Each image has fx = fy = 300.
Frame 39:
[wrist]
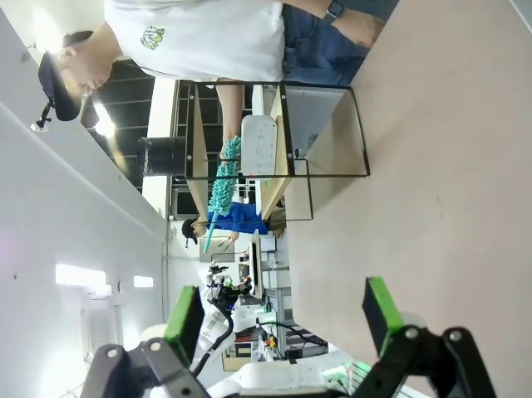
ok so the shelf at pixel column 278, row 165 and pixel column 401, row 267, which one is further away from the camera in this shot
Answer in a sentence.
Out of the shelf at pixel column 278, row 165 and pixel column 401, row 267, the one further from the camera is the shelf at pixel column 278, row 165.

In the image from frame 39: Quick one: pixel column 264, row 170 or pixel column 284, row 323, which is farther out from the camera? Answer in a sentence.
From the camera's viewpoint, the farther of pixel column 284, row 323 and pixel column 264, row 170 is pixel column 284, row 323.

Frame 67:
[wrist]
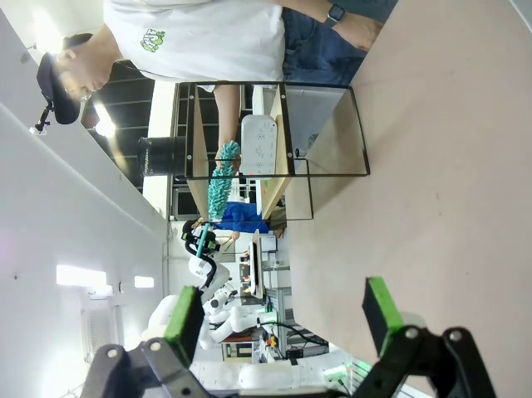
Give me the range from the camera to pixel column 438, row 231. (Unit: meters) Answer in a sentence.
Measured from the camera, pixel column 438, row 231 is 0.35 meters away.

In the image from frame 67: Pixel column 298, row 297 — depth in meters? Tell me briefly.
Pixel column 298, row 297 sits 1.15 meters from the camera.

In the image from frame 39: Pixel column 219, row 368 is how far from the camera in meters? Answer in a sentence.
The range from the camera to pixel column 219, row 368 is 3.77 meters.

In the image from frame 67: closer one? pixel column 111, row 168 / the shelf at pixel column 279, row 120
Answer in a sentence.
Of pixel column 111, row 168 and the shelf at pixel column 279, row 120, the camera is closer to the shelf at pixel column 279, row 120.

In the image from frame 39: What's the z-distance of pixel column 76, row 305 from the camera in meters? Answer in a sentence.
The camera is separated from pixel column 76, row 305 by 2.26 meters.

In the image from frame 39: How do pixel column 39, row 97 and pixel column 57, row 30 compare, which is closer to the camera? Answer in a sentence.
Comparing pixel column 39, row 97 and pixel column 57, row 30, the smaller distance from the camera belongs to pixel column 39, row 97.

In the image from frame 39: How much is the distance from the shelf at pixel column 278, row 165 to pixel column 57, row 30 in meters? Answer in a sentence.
Going straight from the shelf at pixel column 278, row 165 to pixel column 57, row 30 covers 3.25 meters.

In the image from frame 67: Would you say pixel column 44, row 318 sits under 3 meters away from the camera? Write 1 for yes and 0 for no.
1

